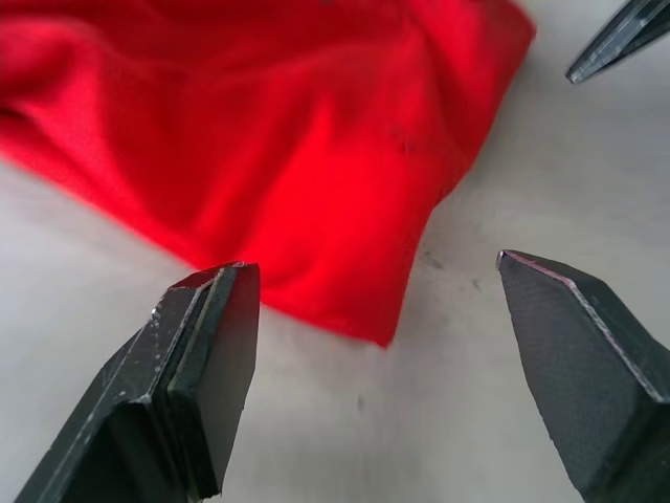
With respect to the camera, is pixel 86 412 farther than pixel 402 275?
No

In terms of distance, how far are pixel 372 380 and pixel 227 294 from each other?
69 millimetres

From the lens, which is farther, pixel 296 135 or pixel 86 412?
pixel 296 135

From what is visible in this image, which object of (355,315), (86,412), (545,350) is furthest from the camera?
(355,315)

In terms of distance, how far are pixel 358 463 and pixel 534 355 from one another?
5.8 cm

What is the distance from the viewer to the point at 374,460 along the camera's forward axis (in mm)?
113

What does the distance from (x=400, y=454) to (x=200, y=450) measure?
0.07 m

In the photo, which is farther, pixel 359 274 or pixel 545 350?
pixel 359 274

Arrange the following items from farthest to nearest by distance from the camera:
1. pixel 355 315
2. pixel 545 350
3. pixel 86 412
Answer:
pixel 355 315 > pixel 545 350 > pixel 86 412

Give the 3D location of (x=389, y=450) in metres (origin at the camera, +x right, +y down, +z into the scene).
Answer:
(0.015, 0.056, 0.115)

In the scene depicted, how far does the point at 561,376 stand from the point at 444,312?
0.07 meters

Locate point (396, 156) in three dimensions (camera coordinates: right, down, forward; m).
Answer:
(0.021, -0.032, 0.142)

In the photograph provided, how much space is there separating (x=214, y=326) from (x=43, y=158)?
9.3 centimetres

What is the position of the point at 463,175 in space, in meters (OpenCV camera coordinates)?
(0.054, -0.031, 0.174)

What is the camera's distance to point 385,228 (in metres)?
0.13

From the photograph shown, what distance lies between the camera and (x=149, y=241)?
4.79 inches

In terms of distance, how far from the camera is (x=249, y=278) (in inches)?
3.39

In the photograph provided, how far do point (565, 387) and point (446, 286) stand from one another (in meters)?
0.07

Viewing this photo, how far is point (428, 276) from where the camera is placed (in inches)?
5.88

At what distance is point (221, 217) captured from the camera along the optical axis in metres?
0.13

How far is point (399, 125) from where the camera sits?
0.15 m

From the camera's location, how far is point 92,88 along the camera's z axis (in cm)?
11.5

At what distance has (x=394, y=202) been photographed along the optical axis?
134 millimetres
